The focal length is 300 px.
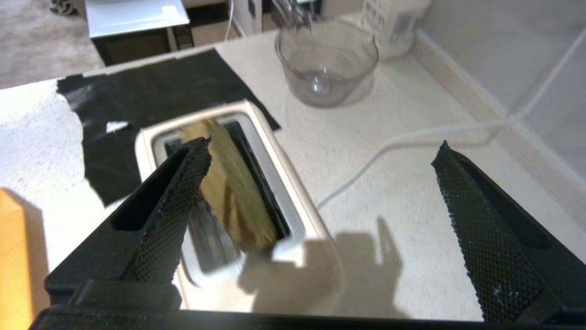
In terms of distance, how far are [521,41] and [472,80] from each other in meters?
0.101

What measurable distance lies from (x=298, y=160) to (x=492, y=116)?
364 mm

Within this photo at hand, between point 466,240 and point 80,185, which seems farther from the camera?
point 80,185

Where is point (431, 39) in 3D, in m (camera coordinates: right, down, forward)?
(0.278, -0.256, 0.594)

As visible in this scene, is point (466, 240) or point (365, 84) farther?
point (365, 84)

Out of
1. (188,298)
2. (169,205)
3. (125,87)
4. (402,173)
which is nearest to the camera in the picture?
(169,205)

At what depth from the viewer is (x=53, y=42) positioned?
1.801m

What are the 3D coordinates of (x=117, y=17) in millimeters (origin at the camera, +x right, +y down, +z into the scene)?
(-963, -803, 1583)

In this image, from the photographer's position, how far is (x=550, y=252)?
0.073 meters

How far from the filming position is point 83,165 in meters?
0.436

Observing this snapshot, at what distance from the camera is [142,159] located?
26.0 cm

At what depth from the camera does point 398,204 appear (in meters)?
0.443

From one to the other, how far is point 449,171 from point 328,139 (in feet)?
1.281

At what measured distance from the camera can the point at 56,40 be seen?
5.971 feet

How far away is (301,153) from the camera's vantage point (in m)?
0.479

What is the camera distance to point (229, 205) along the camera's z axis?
0.223 metres

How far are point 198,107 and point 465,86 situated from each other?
19.49 inches

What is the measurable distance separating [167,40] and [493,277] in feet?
6.125

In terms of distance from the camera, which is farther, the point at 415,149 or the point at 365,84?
the point at 365,84

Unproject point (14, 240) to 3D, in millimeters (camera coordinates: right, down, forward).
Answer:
(-332, 89, 345)

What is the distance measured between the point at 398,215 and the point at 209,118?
30.1cm

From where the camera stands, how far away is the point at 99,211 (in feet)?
1.317

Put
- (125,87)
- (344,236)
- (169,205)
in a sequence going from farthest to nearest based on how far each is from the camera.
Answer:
(125,87) > (344,236) > (169,205)
